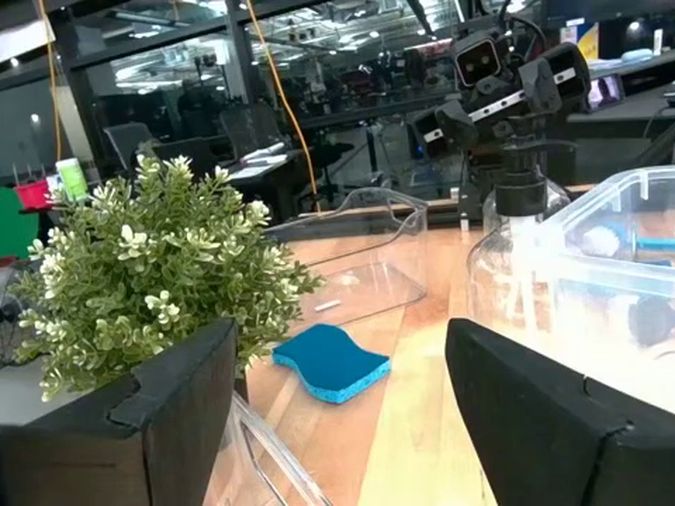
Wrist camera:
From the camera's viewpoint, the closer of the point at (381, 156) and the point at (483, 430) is the point at (483, 430).
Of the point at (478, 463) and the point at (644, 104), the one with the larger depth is the point at (644, 104).
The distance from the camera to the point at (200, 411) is 8 centimeters.
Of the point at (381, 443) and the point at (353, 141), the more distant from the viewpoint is the point at (353, 141).
